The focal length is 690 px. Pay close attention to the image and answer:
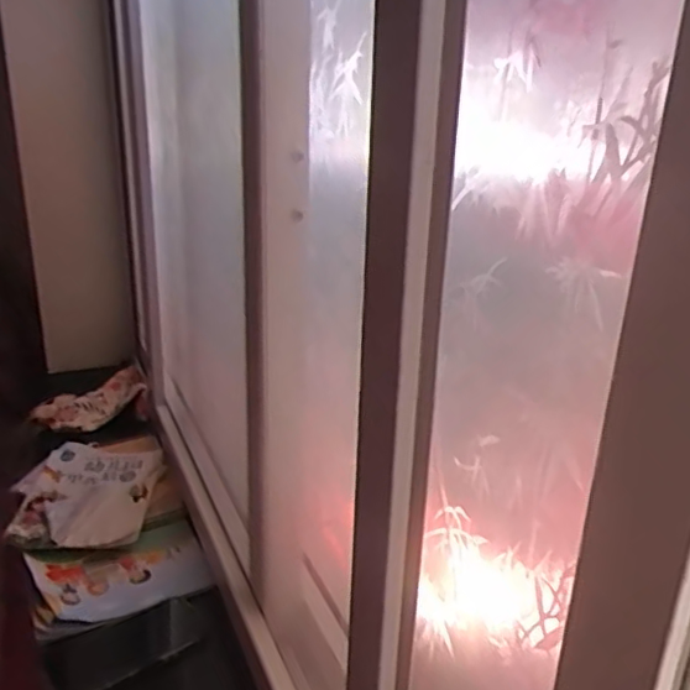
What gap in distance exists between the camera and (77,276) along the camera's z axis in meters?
1.376

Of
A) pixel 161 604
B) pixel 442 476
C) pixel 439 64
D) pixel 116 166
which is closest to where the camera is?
pixel 439 64

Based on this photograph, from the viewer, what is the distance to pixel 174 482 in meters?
0.993

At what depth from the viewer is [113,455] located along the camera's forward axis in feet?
3.419

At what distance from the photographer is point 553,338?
1.155ft

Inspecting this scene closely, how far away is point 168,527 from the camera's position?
3.065 feet

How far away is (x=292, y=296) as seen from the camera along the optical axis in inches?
24.49

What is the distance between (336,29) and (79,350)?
3.341 feet

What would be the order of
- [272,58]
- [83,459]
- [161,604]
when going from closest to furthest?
[272,58]
[161,604]
[83,459]

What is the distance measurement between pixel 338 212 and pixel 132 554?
1.790 feet

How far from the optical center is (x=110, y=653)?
2.380 ft

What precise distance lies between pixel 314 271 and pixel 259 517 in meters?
0.263

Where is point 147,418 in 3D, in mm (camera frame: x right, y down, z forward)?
(-341, 127, 1190)

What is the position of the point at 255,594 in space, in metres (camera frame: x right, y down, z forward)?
(-0.093, 0.258, 0.713)

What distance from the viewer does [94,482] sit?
0.984 m

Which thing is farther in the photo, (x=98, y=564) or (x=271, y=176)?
(x=98, y=564)

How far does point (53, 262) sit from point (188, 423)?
20.50 inches

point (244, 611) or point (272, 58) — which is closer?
point (272, 58)

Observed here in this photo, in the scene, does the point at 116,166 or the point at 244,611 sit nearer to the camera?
the point at 244,611

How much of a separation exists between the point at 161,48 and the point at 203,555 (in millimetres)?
678

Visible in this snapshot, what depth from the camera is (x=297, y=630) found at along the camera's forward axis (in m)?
0.705

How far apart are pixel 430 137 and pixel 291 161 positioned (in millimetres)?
266

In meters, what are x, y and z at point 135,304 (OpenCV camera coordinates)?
(-0.404, -0.077, 1.326)
